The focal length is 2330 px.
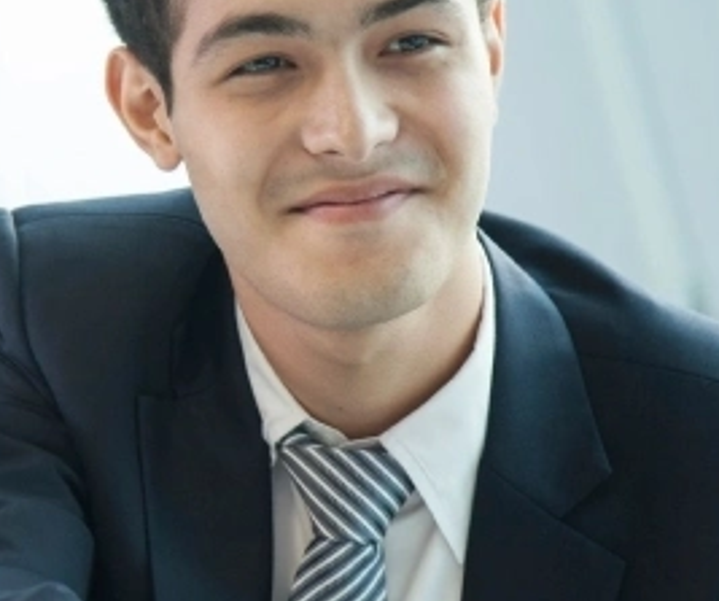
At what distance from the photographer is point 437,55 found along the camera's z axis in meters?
2.19

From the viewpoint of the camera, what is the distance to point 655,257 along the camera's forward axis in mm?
3828

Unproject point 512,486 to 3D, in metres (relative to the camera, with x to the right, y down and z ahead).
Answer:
(0.14, 0.18, 2.19)

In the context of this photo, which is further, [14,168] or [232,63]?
[14,168]

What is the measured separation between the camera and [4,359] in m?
2.40

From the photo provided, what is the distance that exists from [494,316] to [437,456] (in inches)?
7.4

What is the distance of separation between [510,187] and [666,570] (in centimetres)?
176

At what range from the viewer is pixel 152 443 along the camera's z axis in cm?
227

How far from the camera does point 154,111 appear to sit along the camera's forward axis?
245 cm

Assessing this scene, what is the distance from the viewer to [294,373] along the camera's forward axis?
7.57ft

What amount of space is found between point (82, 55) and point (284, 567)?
2050 millimetres

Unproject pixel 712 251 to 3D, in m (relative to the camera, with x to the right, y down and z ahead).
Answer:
(0.57, -0.08, 3.74)

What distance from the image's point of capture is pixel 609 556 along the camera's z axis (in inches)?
85.4

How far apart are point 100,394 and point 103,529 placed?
14cm

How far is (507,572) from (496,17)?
0.59m

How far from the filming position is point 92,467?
7.46ft

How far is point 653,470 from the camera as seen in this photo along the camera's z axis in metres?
2.23

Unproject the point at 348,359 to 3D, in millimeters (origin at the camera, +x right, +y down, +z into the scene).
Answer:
(-10, 58, 2265)

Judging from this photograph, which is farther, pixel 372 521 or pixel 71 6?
pixel 71 6

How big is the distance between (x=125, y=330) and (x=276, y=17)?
0.38 metres
